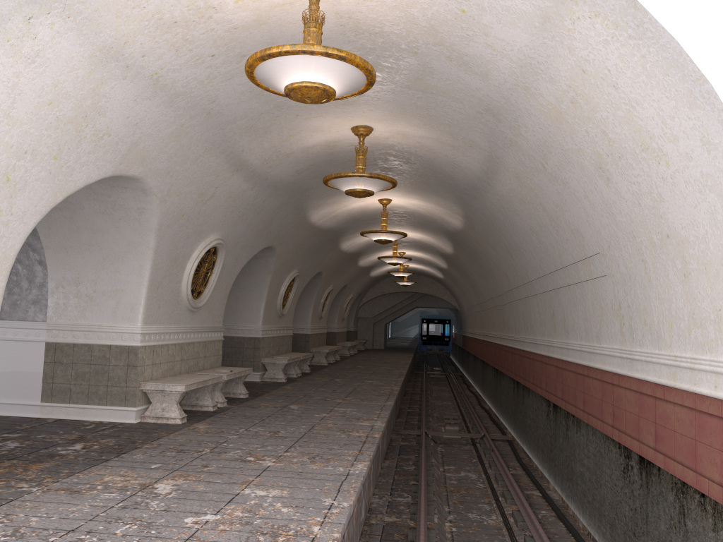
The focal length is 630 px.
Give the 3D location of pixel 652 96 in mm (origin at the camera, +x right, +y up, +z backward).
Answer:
(1837, 1102, -3948)

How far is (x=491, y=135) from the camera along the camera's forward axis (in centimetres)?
710

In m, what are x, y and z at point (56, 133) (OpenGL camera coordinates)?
(-2.55, 1.15, -5.23)

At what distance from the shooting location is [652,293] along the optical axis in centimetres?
521

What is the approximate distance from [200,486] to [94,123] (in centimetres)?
327

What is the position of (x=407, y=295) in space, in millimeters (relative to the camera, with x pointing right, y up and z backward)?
(2412, -1290, -33168)

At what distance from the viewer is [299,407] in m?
9.96

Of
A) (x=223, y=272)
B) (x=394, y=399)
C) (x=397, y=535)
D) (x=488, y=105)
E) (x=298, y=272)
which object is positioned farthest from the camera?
(x=298, y=272)

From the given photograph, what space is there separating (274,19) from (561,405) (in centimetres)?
639

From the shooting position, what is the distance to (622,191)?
5.19 meters

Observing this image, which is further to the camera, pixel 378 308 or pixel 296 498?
pixel 378 308

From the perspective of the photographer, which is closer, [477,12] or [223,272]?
[477,12]

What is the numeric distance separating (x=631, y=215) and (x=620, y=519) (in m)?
3.26

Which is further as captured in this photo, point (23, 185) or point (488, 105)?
point (488, 105)

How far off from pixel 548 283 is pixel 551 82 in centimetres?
476

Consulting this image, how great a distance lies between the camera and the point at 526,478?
10.1 m

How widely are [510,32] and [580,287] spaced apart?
376 centimetres

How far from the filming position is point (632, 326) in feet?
19.1

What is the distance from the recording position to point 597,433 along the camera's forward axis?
7.32 meters

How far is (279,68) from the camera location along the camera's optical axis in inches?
179

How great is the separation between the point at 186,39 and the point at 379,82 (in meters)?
2.26

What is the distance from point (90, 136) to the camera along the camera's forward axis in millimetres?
5635

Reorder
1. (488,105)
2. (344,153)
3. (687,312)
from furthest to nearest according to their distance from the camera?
(344,153)
(488,105)
(687,312)
